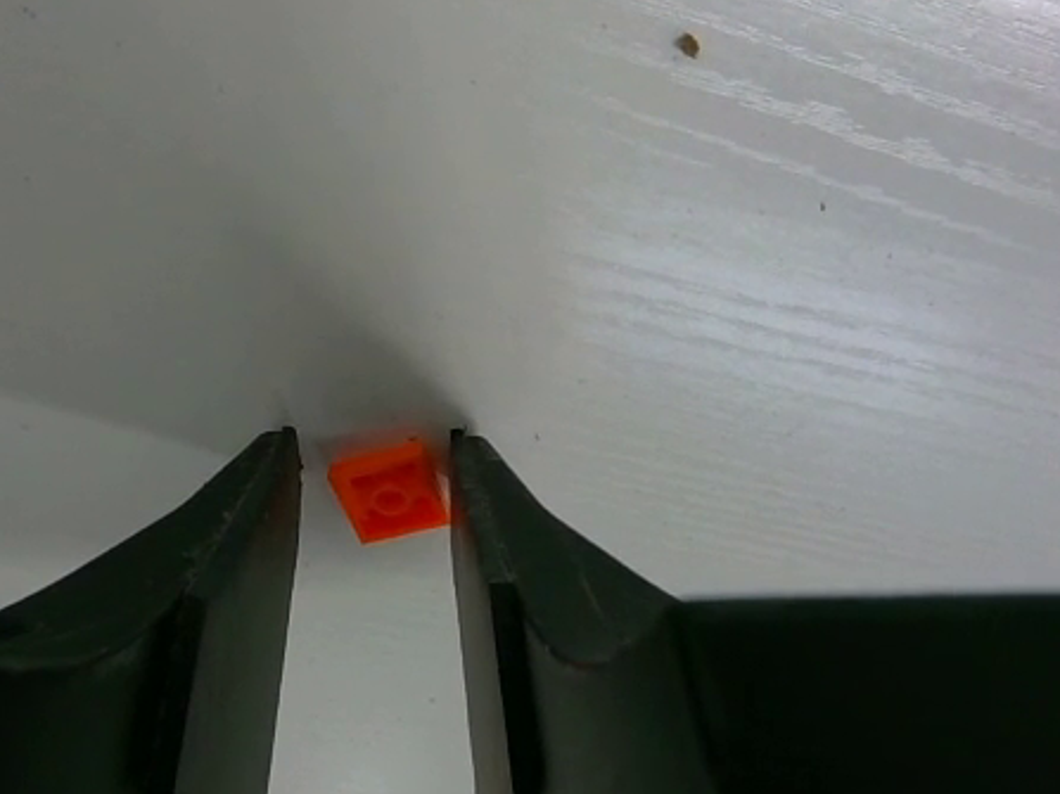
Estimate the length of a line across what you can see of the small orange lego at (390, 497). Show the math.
True size: about 1.6 cm
Opposite edges: (379, 440), (398, 536)
Size in the image = sqrt((398 - 379)^2 + (536 - 440)^2) = 98 px
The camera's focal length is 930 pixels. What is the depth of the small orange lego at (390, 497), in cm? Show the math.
Depth = focal length * true size / size in the image = 930 * 1.6 / 98 = 15.2 cm
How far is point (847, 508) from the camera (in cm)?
15.3
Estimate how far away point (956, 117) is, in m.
0.12
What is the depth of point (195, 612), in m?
0.08
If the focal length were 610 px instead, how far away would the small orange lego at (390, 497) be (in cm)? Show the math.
Depth = focal length * true size / size in the image = 610 * 1.6 / 98 = 10.0 cm
